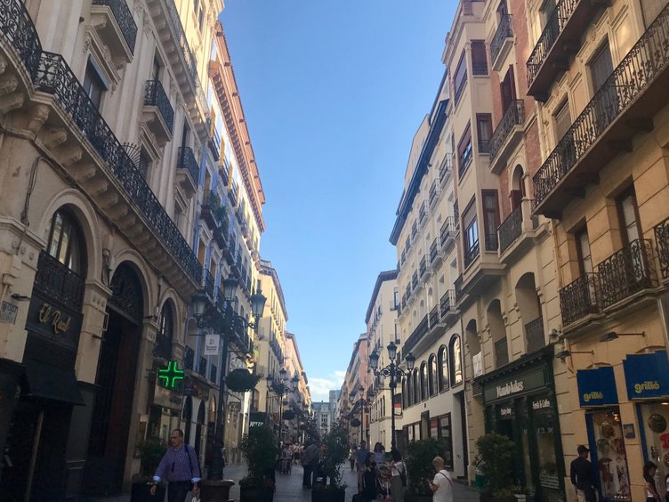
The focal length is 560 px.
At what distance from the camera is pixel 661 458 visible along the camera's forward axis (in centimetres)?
965

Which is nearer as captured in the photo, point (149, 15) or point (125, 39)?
point (125, 39)

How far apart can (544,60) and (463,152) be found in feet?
27.9

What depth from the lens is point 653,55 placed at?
9938 millimetres

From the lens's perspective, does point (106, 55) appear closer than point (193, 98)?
Yes

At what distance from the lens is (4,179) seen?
31.7 feet

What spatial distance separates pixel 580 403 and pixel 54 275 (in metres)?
11.5

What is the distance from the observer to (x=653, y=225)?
1000cm

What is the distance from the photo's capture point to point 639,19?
35.7ft

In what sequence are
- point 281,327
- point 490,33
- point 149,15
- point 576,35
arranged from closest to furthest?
point 576,35, point 149,15, point 490,33, point 281,327

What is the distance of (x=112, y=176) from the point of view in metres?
13.1

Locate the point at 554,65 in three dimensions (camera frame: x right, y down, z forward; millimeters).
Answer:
(5643, -4753, 14297)

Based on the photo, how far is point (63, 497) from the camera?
1144 cm

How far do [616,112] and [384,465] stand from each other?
11250 mm

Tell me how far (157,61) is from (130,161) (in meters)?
5.52

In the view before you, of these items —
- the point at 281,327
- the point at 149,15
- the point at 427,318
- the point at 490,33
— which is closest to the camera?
the point at 149,15

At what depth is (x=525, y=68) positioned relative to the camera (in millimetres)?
17250

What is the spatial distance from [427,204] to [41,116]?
2453cm

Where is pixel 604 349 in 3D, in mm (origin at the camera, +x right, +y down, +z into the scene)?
(5714, 2081, 11804)

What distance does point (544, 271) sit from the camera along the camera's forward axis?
49.6 ft

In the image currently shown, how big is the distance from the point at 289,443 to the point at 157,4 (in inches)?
1153

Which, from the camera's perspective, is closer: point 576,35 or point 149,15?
point 576,35

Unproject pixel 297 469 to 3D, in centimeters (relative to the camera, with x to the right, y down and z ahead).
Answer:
(-285, 1687, 4309)
